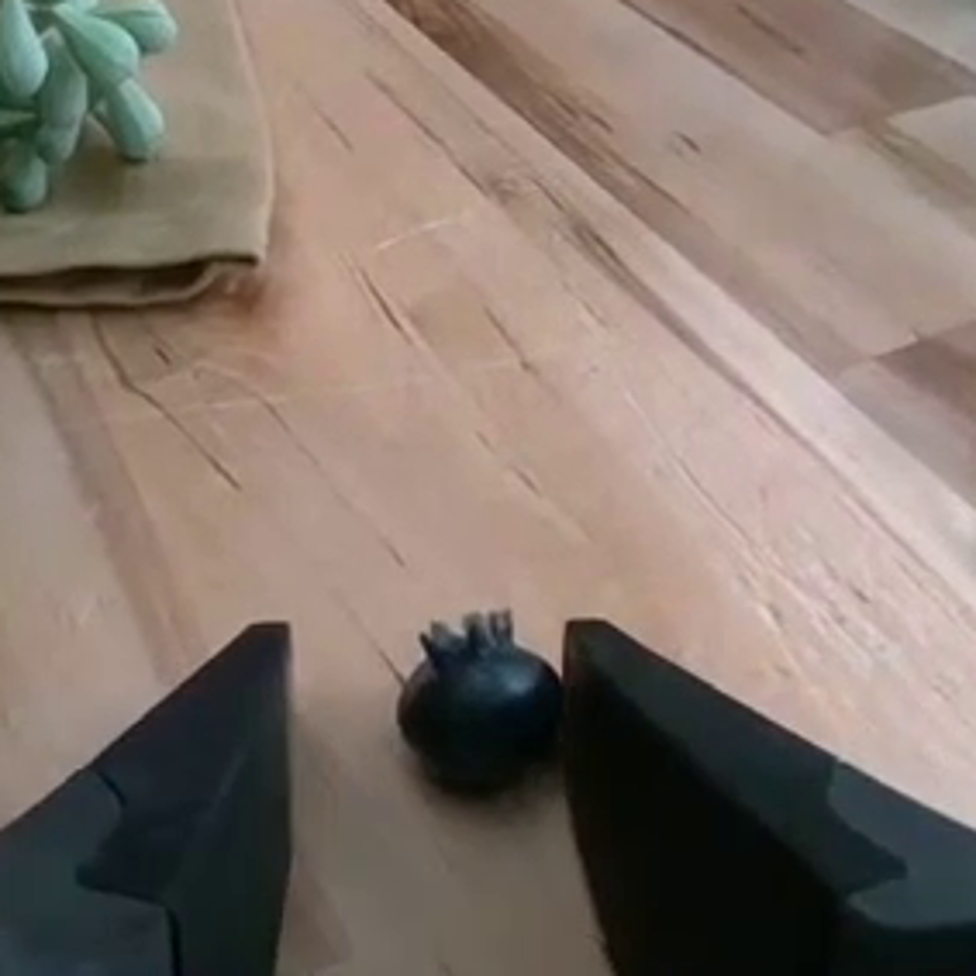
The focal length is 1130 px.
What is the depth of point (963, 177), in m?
0.182
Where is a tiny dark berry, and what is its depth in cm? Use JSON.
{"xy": [477, 705], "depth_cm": 10.2}
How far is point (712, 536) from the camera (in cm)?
12.8
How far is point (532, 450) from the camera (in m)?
0.137
